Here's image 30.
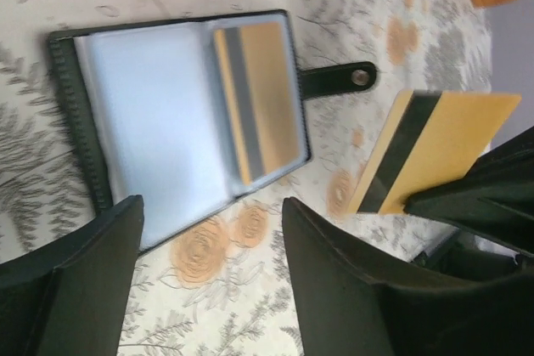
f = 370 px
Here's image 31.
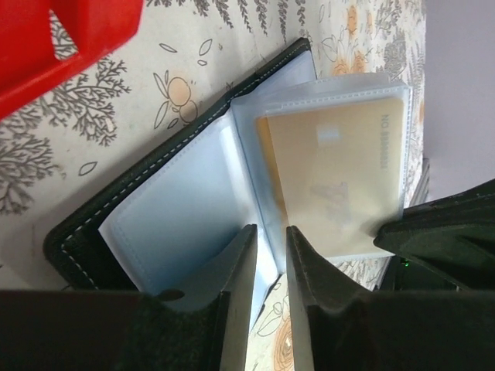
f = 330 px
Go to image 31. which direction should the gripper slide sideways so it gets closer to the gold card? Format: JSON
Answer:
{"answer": "right"}
